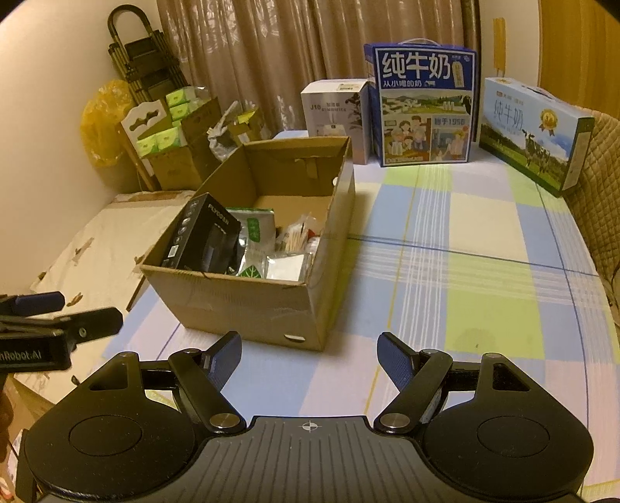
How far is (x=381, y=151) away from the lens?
596 mm

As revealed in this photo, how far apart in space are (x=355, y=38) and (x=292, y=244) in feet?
4.721

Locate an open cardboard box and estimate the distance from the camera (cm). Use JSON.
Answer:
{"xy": [248, 306], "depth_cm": 30.1}

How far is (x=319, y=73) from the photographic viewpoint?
1346 mm

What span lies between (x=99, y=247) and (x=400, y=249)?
1375 millimetres

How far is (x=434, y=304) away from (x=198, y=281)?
0.980ft

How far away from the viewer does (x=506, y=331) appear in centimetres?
31.3

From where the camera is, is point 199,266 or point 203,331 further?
point 203,331

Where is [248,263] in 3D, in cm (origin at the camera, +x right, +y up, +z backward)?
(-8.4, 0.6, -39.8)

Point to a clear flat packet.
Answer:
(287, 267)

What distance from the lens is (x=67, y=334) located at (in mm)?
122

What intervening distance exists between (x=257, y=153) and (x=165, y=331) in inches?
14.44

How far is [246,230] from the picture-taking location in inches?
16.84

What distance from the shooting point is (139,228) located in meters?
1.167

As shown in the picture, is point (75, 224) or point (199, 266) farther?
point (75, 224)

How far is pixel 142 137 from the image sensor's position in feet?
3.729

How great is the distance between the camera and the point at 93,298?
2.987 ft

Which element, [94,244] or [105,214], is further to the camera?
[105,214]

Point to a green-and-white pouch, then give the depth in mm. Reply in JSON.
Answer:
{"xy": [254, 240], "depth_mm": 421}

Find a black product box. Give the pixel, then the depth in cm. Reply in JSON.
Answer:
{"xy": [205, 236], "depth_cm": 36.7}

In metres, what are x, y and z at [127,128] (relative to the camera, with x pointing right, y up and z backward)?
(-0.941, 0.724, -1.161)
